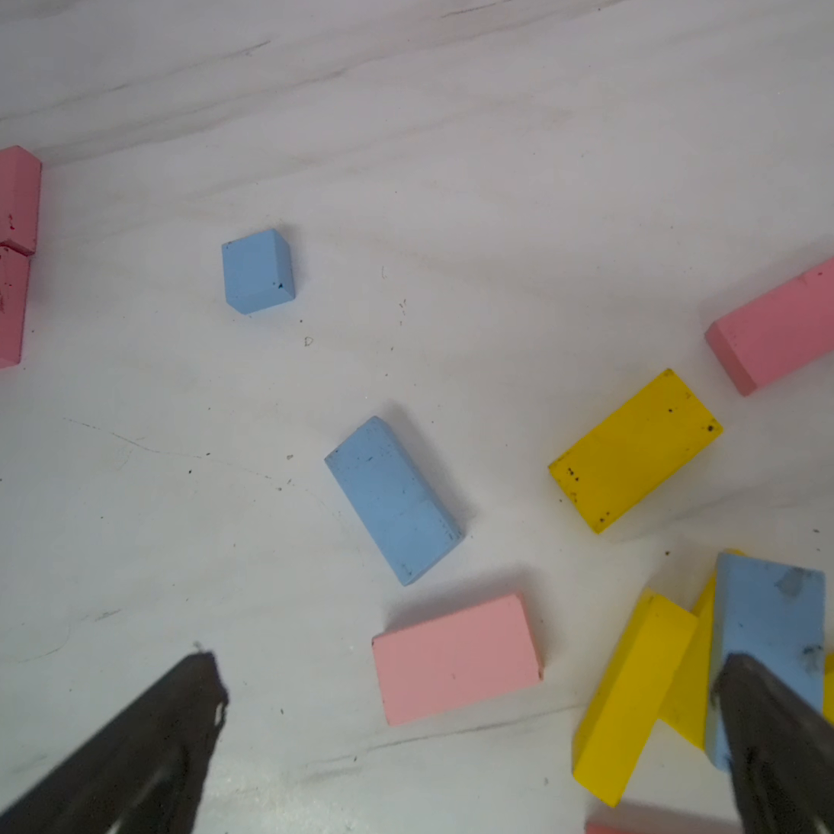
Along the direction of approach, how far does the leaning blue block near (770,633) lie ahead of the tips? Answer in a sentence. Measured along the approach axis, the fingertips are short of the leaning blue block near (770,633) by 2.0 in.
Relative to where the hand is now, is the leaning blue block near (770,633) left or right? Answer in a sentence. In this image, the leaning blue block near (770,633) sits on the gripper's right.
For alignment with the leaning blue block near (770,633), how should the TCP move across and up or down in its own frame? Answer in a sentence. The alignment correction needed for the leaning blue block near (770,633) in the gripper frame is 3.8 in right and 1.8 in down.
